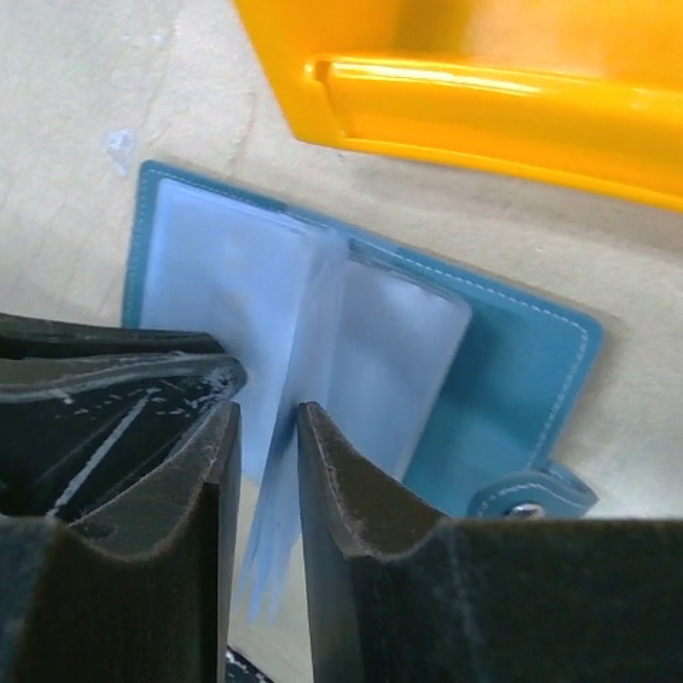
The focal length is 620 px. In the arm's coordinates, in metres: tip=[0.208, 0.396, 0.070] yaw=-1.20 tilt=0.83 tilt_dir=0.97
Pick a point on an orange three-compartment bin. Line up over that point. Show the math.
Orange three-compartment bin: pixel (679, 106)
Spot straight below the gripper: (362, 363)
Gap right in the picture ≈ 0.076 m
Gap up in the picture ≈ 0.067 m
Picture right, in the arm's axes = (cos(yaw), sin(yaw)) = (cos(-1.20), sin(-1.20)) = (0.362, -0.932)
Picture up, in the arm's axes = (-sin(yaw), cos(yaw)) = (0.932, 0.362)
Move = gap right × picture right + gap up × picture up = 0.076 × (0.362, -0.932) + 0.067 × (0.932, 0.362) = (0.090, -0.047) m
Goal = tip + move = (0.208, 0.396) + (0.090, -0.047) = (0.298, 0.349) m
Length of the move = √(0.090² + (-0.047)²) = 0.102 m
Lined up before the move (within 0.02 m)? 0.102 ≥ 0.02, so no
